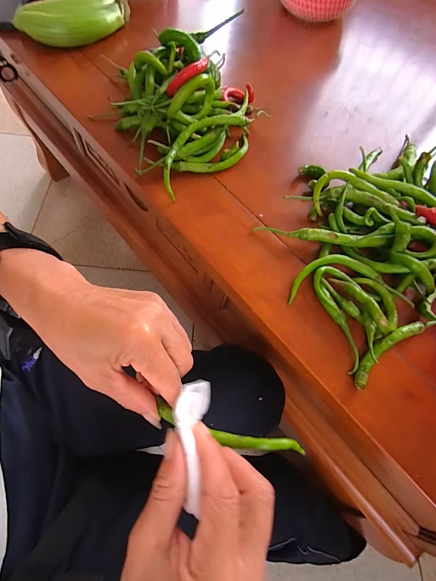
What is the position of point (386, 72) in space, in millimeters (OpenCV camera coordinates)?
(284, -369, 538)

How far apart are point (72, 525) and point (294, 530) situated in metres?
0.27

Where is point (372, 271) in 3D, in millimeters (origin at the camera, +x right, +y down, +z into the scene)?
(162, -18, 322)

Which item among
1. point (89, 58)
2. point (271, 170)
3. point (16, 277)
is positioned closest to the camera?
point (16, 277)

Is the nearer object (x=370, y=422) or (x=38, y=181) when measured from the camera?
(x=370, y=422)

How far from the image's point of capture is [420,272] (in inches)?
12.07

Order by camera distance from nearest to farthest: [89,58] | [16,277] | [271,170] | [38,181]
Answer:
[16,277], [271,170], [89,58], [38,181]

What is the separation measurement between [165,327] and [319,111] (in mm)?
453

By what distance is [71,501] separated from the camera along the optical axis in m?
0.31

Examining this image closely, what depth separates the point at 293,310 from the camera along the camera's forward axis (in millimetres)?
309

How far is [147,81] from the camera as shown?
1.223 ft

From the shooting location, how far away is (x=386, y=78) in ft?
1.74

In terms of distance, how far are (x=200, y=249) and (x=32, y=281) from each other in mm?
190

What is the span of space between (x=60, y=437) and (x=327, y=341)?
33.2 centimetres

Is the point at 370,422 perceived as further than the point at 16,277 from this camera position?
Yes

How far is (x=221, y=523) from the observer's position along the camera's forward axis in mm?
136

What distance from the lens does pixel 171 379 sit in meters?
0.18

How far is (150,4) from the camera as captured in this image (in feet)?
1.87

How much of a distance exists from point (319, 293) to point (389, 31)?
0.61 m

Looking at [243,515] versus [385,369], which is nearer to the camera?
[243,515]

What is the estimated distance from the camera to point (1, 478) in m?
0.25

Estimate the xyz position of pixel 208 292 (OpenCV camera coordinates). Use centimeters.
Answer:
(-1.8, 0.5, 48.9)

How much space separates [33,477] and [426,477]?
0.38m
